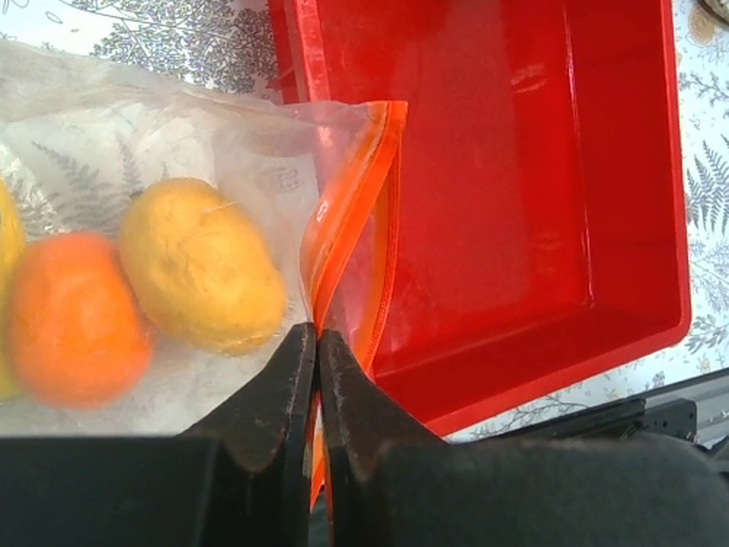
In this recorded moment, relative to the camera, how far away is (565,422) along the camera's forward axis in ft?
1.64

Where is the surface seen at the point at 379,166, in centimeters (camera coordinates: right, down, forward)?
(0.4, -2.8, 15.2)

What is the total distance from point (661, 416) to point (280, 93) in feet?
1.52

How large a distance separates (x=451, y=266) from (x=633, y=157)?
16.5 cm

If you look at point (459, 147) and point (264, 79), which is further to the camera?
point (459, 147)

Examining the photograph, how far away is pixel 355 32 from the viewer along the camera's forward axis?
0.37 metres

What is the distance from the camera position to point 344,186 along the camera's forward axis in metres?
0.15

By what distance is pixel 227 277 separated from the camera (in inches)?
9.50

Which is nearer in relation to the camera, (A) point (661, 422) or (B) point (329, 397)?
(B) point (329, 397)

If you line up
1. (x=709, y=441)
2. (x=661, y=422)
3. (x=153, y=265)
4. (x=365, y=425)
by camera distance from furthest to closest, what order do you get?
(x=709, y=441), (x=661, y=422), (x=153, y=265), (x=365, y=425)

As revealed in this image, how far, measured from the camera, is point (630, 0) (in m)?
0.42

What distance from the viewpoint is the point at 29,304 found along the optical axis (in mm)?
228

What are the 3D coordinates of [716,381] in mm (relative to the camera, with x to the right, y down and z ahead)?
(361, 111, 609)

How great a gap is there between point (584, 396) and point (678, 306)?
0.12m

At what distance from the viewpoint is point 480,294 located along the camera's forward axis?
439mm

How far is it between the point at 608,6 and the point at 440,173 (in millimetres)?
183

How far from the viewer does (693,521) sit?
0.03 m

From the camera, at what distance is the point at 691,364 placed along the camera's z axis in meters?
0.59

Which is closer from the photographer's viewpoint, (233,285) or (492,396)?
(233,285)

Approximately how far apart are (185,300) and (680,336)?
377 millimetres

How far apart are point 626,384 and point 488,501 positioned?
0.57 meters

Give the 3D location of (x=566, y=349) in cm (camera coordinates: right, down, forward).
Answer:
(14.5, 5.5, 42.3)

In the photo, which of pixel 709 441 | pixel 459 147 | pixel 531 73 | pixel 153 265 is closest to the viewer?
pixel 153 265
